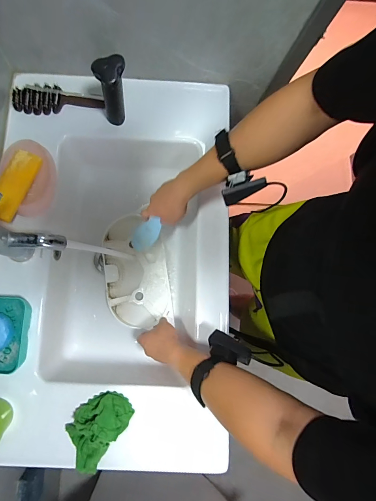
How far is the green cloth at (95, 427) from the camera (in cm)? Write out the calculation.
Edge pixels: (126, 397), (76, 469)
Actual size across the line of sight ≈ 16.0 cm
Size in the image = √((126 - 76)² + (469 - 397)²) = 88 px
Focal length ≈ 290 px
Depth = focal length × actual size / size in the image = 290 × 16.0 / 88 = 52.7 cm
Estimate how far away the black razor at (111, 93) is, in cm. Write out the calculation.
Edge pixels: (99, 58), (121, 125)
Actual size across the line of sight ≈ 13.9 cm
Size in the image = √((121 - 99)² + (125 - 58)²) = 71 px
Depth = focal length × actual size / size in the image = 290 × 13.9 / 71 = 56.8 cm
